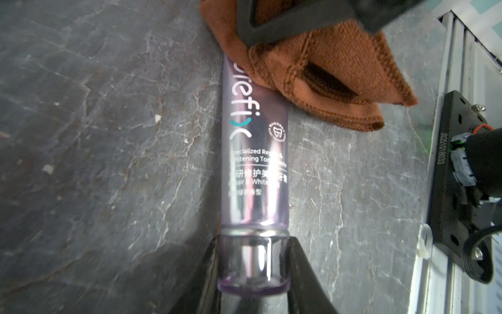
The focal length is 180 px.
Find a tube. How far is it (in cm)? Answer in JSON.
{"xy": [253, 275], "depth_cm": 7.3}
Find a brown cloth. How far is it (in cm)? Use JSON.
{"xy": [332, 68], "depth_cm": 10.5}
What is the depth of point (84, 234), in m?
0.082
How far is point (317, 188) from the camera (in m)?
0.132
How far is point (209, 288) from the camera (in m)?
0.067
